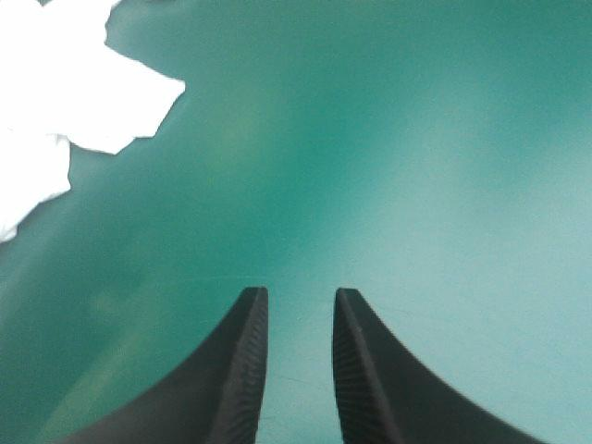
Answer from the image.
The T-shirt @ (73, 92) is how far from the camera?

~0.430 m

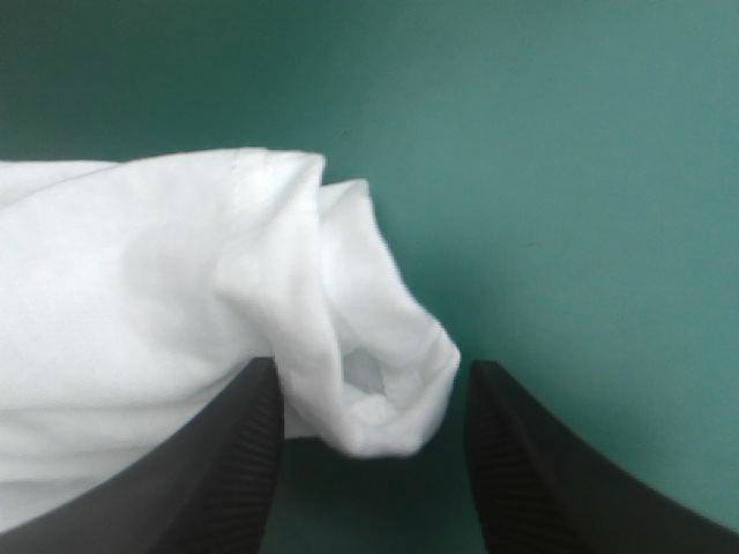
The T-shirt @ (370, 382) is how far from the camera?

~0.131 m

